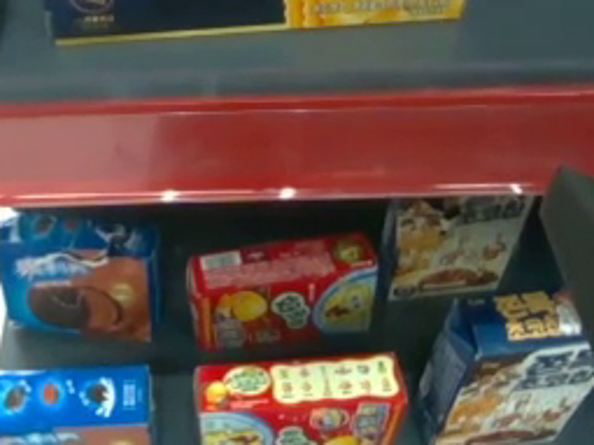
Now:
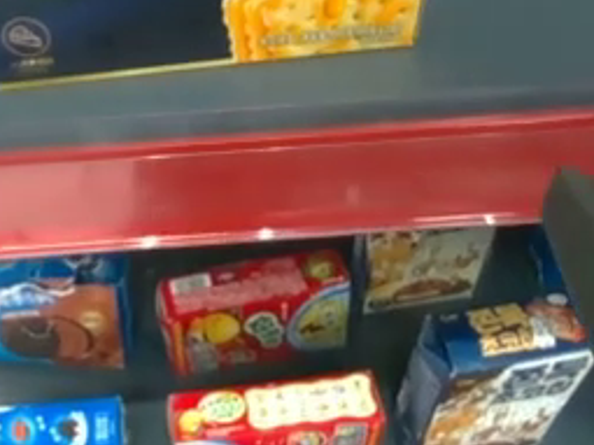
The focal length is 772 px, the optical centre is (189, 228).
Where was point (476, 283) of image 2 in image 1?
[502, 274]
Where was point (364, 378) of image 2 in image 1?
[388, 359]
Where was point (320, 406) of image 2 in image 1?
[343, 384]
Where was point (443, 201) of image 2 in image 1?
[471, 169]
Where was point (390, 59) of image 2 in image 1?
[437, 30]
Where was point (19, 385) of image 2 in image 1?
[47, 353]
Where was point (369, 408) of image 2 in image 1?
[392, 389]
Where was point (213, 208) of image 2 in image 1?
[260, 165]
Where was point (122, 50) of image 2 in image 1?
[180, 10]
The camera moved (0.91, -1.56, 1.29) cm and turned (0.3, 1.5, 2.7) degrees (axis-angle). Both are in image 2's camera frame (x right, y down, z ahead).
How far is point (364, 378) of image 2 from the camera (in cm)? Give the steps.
In image 1: (388, 359)
Lens distortion: small
Without the rotation = (388, 359) rotated by (-0.3, -1.5, -2.7) degrees = (373, 353)
Disparity in y = 353 - 378 = -25 px
Pixels from centre = 353 - 228 = 125 px
Depth = (focal length * move down - pixels from centre * move ahead) / disparity = (772 * (-1.56) - 125 * 1.29) / (-25) = (-1204.32 - 161.25) / (-25) = -1365.57 / (-25) = 54.6 cm
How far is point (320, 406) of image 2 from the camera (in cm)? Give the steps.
In image 1: (343, 384)
Lens distortion: small
Without the rotation = (343, 384) rotated by (-0.3, -1.5, -2.7) degrees = (329, 380)
Disparity in y = 380 - 406 = -26 px
Pixels from centre = 380 - 228 = 152 px
Depth = (focal length * move down - pixels from centre * move ahead) / disparity = (772 * (-1.56) - 152 * 1.29) / (-26) = (-1204.32 - 196.08) / (-26) = -1400.4 / (-26) = 53.9 cm
